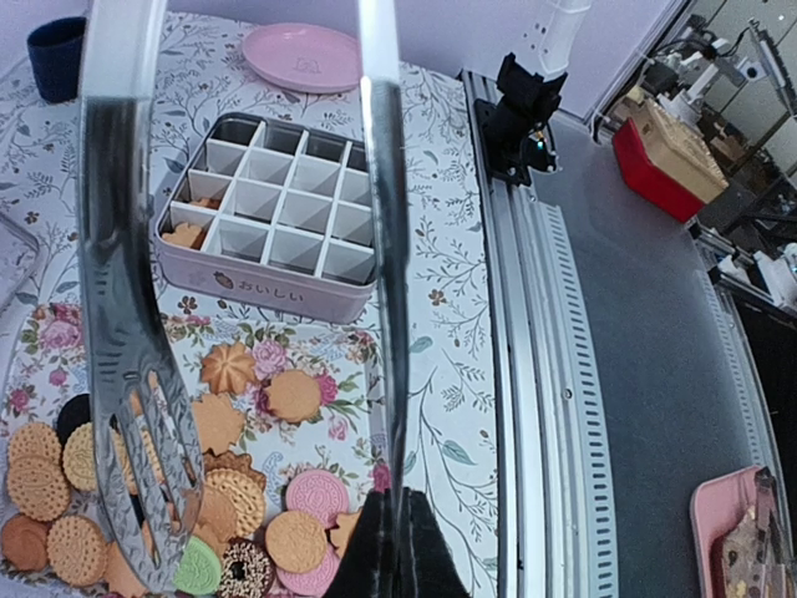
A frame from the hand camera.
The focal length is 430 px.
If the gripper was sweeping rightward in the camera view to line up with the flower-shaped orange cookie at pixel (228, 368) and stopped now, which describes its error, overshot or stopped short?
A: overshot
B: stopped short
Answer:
A
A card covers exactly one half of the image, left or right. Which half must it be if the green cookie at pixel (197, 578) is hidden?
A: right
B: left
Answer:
B
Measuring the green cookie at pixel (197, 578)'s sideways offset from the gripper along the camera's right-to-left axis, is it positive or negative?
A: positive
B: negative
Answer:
A
